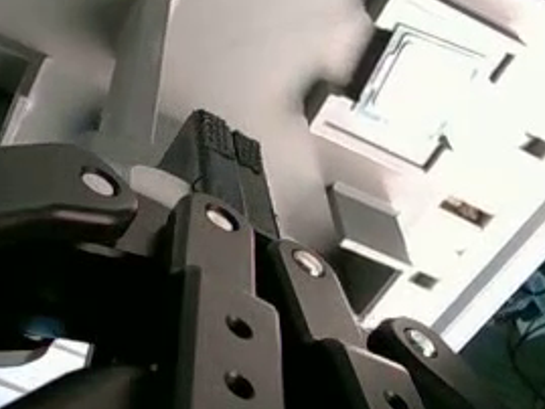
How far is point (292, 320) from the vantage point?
11.7cm

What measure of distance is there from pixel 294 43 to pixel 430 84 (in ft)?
0.178

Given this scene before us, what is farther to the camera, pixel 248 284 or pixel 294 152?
pixel 294 152

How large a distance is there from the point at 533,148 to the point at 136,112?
0.210m

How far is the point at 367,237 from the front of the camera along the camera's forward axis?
333 millimetres

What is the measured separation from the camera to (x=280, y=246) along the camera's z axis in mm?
134

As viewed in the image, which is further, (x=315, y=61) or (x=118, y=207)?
(x=315, y=61)

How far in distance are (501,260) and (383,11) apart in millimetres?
148

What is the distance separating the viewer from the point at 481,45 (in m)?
0.319

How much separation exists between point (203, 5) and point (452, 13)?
0.092 m

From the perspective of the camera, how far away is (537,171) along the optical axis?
0.369m

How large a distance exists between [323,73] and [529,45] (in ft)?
0.263

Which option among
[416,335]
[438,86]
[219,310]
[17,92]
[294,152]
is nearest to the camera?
[219,310]

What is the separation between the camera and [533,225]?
384mm

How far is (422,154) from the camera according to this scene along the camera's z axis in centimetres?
34.1

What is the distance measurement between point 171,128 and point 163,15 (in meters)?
0.055

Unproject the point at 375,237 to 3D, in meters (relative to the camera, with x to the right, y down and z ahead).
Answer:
(0.041, 0.014, 0.337)

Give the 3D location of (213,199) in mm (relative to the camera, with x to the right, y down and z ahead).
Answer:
(-10, -1, 130)

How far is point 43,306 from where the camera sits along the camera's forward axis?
109 mm

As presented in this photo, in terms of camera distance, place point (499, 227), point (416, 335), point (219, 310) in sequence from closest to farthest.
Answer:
point (219, 310)
point (416, 335)
point (499, 227)

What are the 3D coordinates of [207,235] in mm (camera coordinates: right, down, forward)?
(-10, 5, 118)

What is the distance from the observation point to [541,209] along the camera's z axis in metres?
0.380

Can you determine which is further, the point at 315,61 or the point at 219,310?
the point at 315,61
